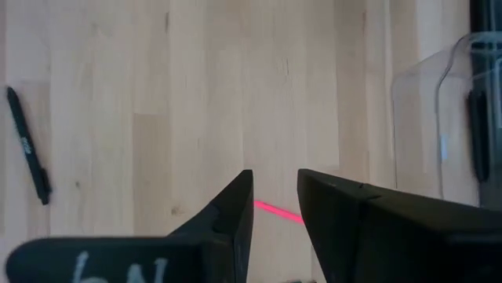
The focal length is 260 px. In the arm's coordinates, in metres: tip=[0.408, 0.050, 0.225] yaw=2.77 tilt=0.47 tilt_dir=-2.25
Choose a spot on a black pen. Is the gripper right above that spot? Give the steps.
Black pen: pixel (27, 158)
Where the gripper would land: (229, 170)
Offset right in the picture ≈ -0.240 m
Offset up in the picture ≈ 0.014 m
Picture right, in the arm's axes = (cos(yaw), sin(yaw)) = (cos(2.77), sin(2.77)) = (-0.932, 0.363)
Picture up, in the arm's axes = (-sin(yaw), cos(yaw)) = (-0.363, -0.932)
Move = offset right * picture right + offset up * picture up = -0.240 * (-0.932, 0.363) + 0.014 * (-0.363, -0.932) = (0.219, -0.100) m
New position = tip + move = (0.408, 0.050) + (0.219, -0.100) = (0.627, -0.050) m
Distance to move = sqrt(0.219^2 + (-0.100)^2) = 0.241 m
Lined up (within 0.02 m)? 0.241 >= 0.02, so no
